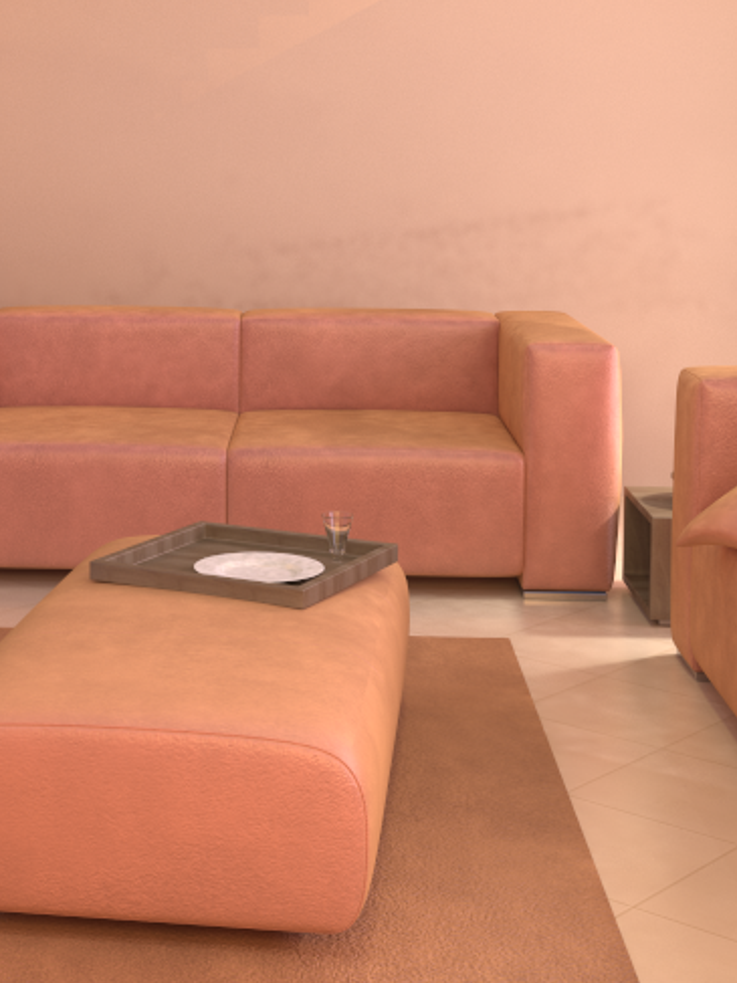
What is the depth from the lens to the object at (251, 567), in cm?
329.7
